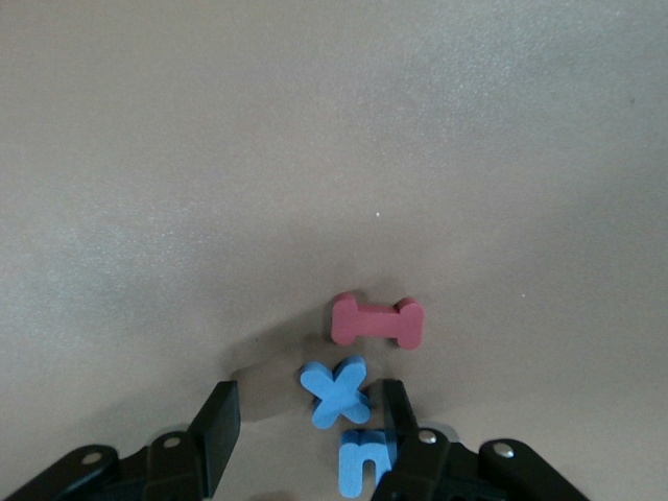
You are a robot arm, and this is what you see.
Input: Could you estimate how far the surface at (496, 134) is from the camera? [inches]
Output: 5.5 in.
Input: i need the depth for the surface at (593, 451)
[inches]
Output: 6.2 in.
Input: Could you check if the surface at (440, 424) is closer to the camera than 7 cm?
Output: No.
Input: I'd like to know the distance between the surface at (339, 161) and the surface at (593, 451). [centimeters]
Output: 15.0 cm.
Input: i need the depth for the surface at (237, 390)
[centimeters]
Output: 15.5 cm.
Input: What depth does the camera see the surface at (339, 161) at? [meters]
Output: 0.141 m.
